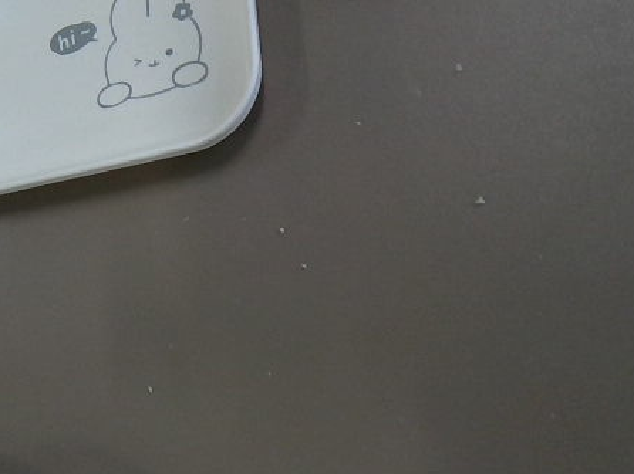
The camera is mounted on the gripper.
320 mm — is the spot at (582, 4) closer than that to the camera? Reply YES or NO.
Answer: YES
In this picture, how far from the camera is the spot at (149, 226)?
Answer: about 296 mm
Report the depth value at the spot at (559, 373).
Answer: about 234 mm
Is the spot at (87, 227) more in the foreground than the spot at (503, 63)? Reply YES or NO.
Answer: NO
